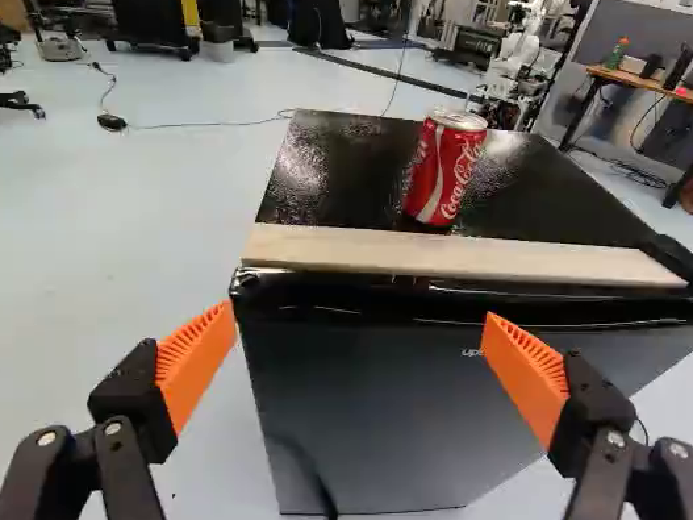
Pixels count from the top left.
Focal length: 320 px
Question: real length of the pale strip @ (455, 252)? Roughly is fine. Tell me briefly.
Answer: Around 17in long.

Question: What depth would a depth sensor at the camera report for the pale strip @ (455, 252)? Roughly is fine. Tell me briefly.
Answer: 12in, roughly.

Question: depth check: the fridge @ (370, 402) vs the red can @ (446, 173), which is farther
Tell me briefly.
Answer: Farther: the fridge

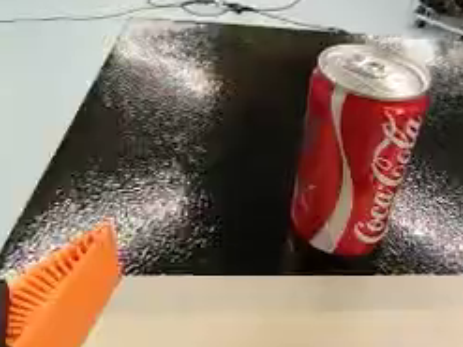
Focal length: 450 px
Question: real length of the red drink can @ (358, 156)? Roughly is fine. Tell me briefly.
Answer: Around 4in long.

Question: What depth would a depth sensor at the camera report for the red drink can @ (358, 156)? Roughly is fine. Tell me briefly.
Answer: 8in, roughly.

